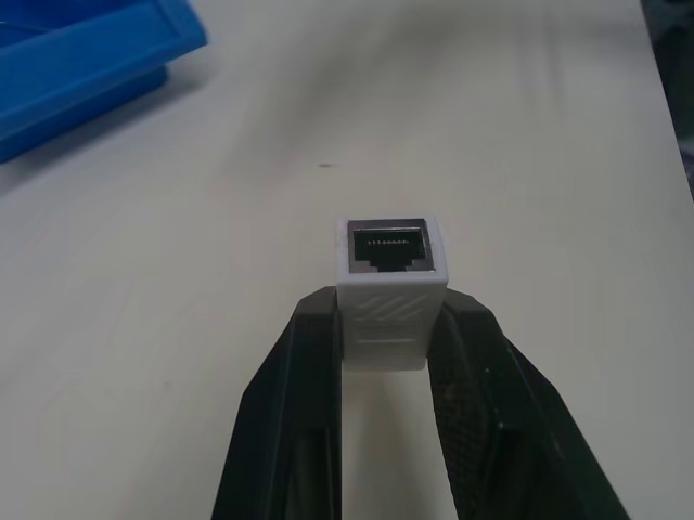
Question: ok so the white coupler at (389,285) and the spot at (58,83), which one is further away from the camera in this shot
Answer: The spot at (58,83).

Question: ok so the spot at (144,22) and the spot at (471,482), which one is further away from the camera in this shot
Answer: The spot at (144,22).

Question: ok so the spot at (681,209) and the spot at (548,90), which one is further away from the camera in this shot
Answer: The spot at (548,90).

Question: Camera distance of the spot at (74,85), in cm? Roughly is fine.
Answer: About 18 centimeters.

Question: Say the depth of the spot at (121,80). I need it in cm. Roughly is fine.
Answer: About 20 centimeters.

